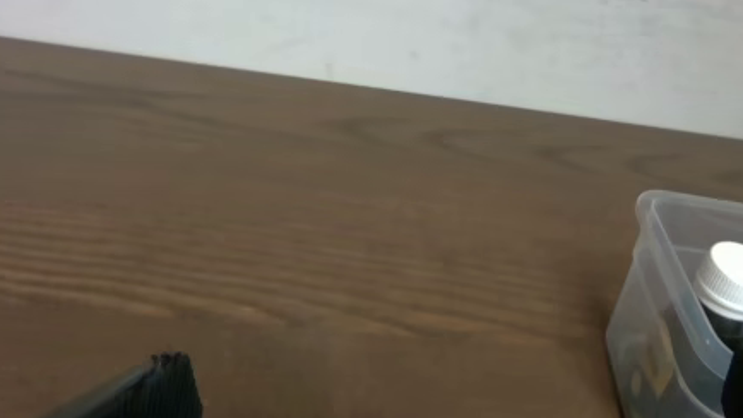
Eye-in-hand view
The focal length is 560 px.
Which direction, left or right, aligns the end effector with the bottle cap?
right
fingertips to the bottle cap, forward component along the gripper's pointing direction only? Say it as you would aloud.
five inches
